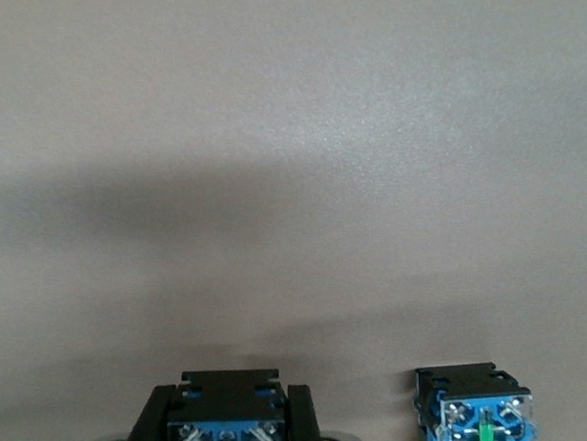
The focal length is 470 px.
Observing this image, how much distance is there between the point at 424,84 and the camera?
0.180 metres

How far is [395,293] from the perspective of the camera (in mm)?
188

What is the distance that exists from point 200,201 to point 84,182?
0.045 meters

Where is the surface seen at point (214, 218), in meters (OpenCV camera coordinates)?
(-0.031, -0.001, 0.180)

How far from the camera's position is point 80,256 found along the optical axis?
0.584 ft

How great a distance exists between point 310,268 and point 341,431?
71 mm

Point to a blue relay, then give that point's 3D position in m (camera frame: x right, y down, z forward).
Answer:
[476, 425], at (0.065, 0.074, 0.168)

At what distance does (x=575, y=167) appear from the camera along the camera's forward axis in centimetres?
18.8

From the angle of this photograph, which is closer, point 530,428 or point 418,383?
point 530,428

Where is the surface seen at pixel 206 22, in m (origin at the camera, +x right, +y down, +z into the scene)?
(-0.032, -0.072, 0.172)

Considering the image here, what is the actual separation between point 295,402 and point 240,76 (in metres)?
0.116

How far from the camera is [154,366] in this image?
0.607ft

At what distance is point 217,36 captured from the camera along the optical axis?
0.173m

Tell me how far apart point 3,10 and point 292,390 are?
0.559 feet

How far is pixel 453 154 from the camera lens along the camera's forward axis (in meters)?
0.184

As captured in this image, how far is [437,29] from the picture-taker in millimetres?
178
